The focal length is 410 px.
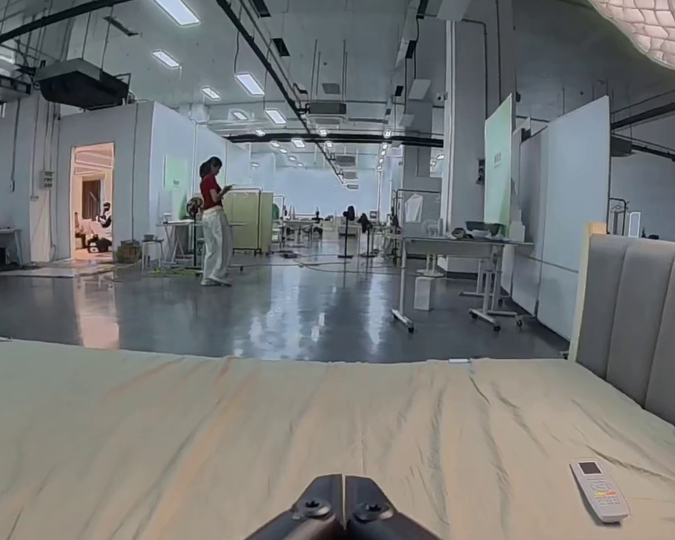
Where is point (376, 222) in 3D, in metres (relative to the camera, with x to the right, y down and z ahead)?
(0.673, -0.829, 6.948)

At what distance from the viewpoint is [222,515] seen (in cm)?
42.2

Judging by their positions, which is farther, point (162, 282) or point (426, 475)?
point (162, 282)

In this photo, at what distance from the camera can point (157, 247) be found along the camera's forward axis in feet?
20.57

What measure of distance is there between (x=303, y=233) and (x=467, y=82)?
12.017 ft

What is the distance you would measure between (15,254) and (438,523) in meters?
8.05

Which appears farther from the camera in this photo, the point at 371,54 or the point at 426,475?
the point at 371,54

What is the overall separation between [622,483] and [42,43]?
8715 millimetres

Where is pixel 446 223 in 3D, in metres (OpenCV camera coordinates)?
(1.602, -0.703, 5.865)

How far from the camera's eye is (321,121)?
7.40 m

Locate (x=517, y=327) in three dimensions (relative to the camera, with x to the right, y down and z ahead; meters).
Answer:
(1.552, 0.479, 3.250)

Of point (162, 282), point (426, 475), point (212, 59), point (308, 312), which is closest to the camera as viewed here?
point (426, 475)

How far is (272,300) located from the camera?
4.13 meters

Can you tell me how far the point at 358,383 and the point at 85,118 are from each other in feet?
26.24

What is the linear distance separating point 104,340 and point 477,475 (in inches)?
115.39

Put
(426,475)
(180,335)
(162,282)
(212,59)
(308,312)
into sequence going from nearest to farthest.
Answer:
(426,475), (180,335), (308,312), (162,282), (212,59)

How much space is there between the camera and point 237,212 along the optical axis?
269.95 inches

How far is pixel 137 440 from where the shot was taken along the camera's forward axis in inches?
22.49

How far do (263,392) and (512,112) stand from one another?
3.71 meters

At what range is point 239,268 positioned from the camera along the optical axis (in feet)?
19.93

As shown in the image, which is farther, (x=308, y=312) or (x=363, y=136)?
(x=363, y=136)

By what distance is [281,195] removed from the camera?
7.22 meters

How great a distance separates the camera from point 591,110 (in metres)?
2.35
